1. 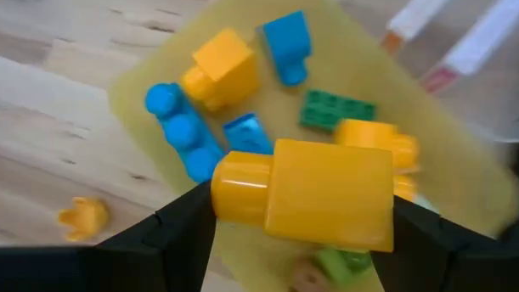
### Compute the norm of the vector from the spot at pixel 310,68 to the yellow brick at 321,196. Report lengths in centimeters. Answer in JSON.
{"answer_cm": 21.3}

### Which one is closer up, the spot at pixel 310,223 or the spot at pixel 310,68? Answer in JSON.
{"answer": "spot at pixel 310,223"}

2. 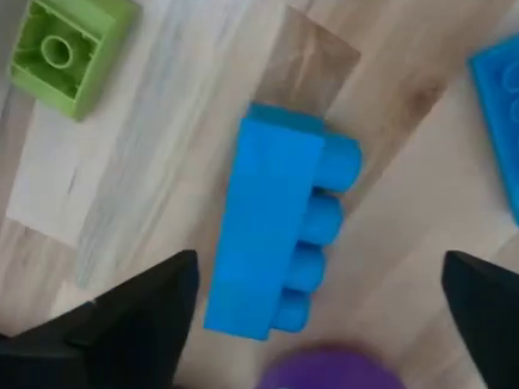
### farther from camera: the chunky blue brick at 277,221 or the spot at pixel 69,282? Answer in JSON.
{"answer": "spot at pixel 69,282"}

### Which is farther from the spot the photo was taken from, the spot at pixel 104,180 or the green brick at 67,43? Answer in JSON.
{"answer": "spot at pixel 104,180"}

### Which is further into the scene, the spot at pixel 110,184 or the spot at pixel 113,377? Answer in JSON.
{"answer": "spot at pixel 110,184"}

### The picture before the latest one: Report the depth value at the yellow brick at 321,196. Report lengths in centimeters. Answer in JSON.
{"answer_cm": 8.3}

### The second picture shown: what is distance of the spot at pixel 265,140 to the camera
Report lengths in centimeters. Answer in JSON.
{"answer_cm": 16.9}

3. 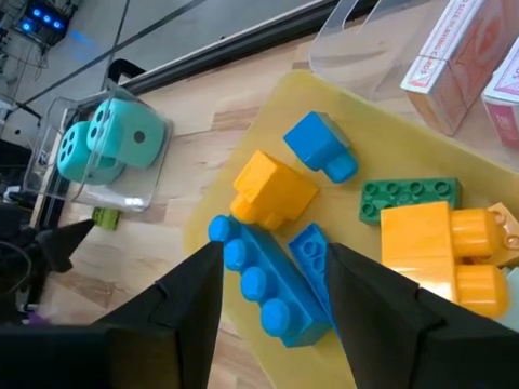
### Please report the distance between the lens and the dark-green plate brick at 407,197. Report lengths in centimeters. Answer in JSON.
{"answer_cm": 24.9}

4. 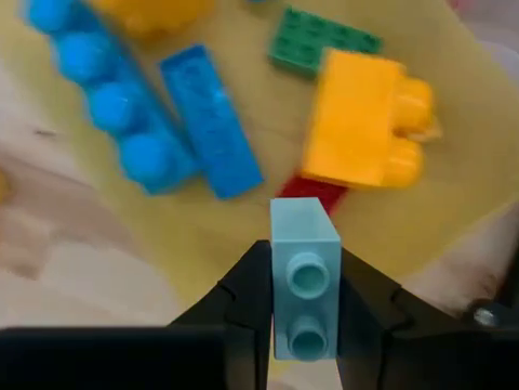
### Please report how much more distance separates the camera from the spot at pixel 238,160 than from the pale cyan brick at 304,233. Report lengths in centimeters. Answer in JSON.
{"answer_cm": 13.7}

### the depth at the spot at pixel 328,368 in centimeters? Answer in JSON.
{"answer_cm": 23.3}

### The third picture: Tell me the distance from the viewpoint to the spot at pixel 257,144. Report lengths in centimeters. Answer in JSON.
{"answer_cm": 31.8}

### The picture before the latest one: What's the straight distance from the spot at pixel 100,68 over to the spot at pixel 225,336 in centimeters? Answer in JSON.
{"answer_cm": 356.0}

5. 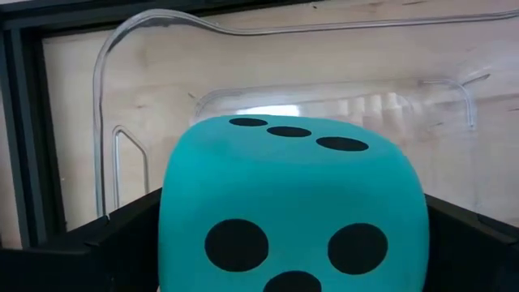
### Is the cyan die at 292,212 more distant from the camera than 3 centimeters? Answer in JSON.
{"answer": true}

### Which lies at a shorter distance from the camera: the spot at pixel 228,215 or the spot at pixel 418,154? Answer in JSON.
{"answer": "spot at pixel 228,215"}

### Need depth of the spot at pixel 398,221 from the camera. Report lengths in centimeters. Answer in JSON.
{"answer_cm": 6.8}

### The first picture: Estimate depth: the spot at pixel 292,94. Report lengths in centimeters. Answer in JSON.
{"answer_cm": 27.0}

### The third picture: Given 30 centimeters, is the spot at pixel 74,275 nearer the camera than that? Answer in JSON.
{"answer": false}

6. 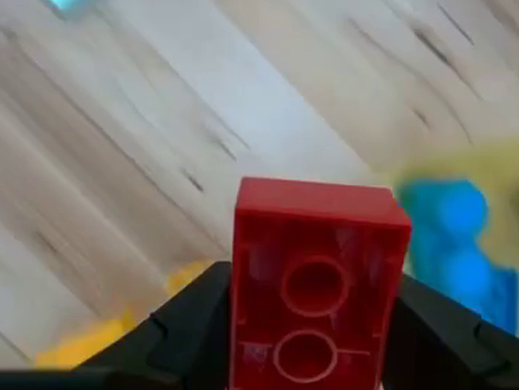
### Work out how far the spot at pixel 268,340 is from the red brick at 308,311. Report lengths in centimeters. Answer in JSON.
{"answer_cm": 1.1}

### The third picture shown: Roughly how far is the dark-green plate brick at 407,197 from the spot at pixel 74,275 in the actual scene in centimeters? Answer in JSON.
{"answer_cm": 56.2}

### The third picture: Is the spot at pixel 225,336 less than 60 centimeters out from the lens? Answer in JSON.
{"answer": true}

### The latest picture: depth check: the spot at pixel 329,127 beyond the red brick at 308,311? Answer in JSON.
{"answer": true}

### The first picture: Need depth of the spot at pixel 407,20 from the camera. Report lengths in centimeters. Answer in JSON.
{"answer_cm": 19.9}

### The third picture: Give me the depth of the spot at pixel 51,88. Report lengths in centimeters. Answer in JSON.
{"answer_cm": 410.1}

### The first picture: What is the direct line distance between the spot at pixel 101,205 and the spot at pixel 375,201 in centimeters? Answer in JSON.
{"answer_cm": 26.4}

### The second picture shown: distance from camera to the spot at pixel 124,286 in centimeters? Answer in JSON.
{"answer_cm": 8.3}

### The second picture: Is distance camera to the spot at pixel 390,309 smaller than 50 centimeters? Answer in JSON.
{"answer": true}

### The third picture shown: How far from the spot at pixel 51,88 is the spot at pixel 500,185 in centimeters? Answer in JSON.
{"answer_cm": 488.8}

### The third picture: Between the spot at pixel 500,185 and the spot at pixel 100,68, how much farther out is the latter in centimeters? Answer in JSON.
{"answer_cm": 308.3}

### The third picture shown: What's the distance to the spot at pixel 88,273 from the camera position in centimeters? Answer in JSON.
{"answer_cm": 56.0}

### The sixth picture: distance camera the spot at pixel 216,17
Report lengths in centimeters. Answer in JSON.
{"answer_cm": 26.6}

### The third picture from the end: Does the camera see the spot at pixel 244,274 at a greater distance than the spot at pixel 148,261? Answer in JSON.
{"answer": false}

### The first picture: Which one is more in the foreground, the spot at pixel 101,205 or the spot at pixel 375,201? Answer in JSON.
{"answer": "spot at pixel 375,201"}

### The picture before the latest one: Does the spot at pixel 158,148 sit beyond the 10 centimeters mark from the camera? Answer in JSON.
{"answer": true}

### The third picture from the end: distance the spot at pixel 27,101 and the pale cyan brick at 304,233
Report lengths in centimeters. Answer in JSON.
{"answer_cm": 25.7}

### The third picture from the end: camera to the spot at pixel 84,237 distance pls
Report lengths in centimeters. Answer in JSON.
{"answer_cm": 25.1}

